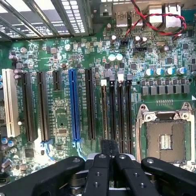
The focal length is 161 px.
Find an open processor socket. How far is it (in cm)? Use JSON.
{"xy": [166, 139], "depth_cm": 21.1}
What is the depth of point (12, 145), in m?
0.213
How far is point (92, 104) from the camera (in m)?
0.210
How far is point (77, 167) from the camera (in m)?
0.100
